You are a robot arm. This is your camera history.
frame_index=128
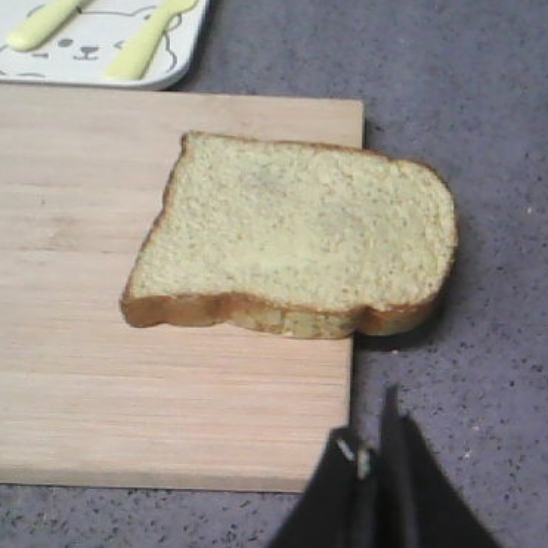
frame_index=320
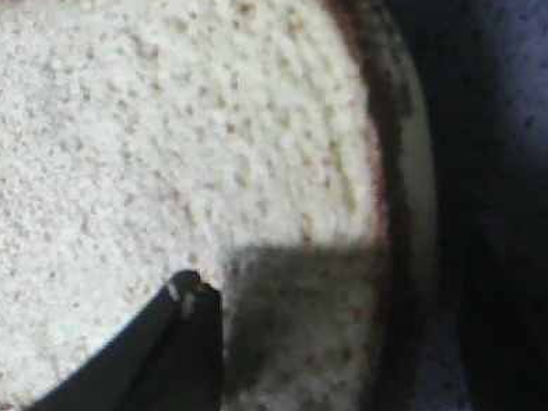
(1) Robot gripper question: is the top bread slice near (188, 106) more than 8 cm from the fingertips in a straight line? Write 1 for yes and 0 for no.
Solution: 0
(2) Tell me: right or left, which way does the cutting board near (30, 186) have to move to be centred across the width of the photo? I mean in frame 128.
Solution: right
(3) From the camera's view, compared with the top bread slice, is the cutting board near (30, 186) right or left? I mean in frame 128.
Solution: left
